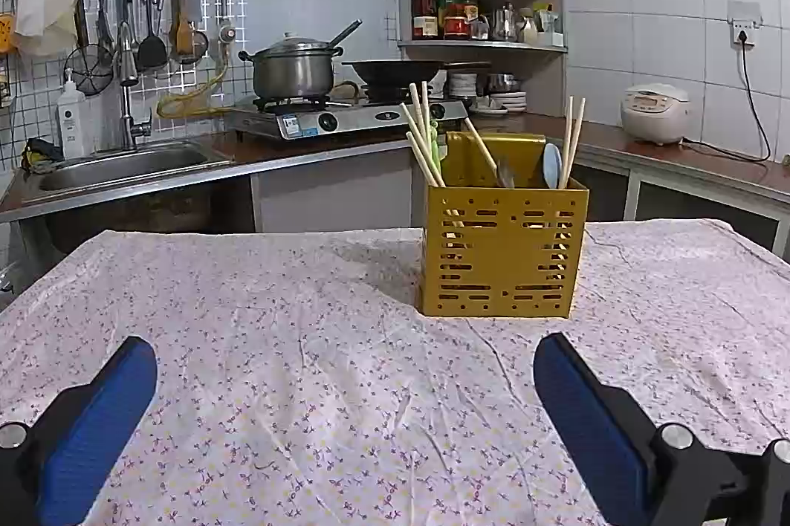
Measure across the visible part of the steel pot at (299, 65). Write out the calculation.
True size ≈ 17.9 cm
Edge pixels: (300, 38), (314, 97)
Size in the image = √((314 − 300)² + (97 − 38)²) = 61 px
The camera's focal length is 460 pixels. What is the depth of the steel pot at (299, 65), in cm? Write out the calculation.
Depth = focal length × true size / size in the image = 460 × 17.9 / 61 = 135.0 cm
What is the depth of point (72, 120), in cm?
124.2
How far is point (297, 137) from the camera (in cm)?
118.5
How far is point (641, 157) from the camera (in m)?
1.108
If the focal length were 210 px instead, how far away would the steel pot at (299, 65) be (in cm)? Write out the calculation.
Depth = focal length × true size / size in the image = 210 × 17.9 / 61 = 61.6 cm
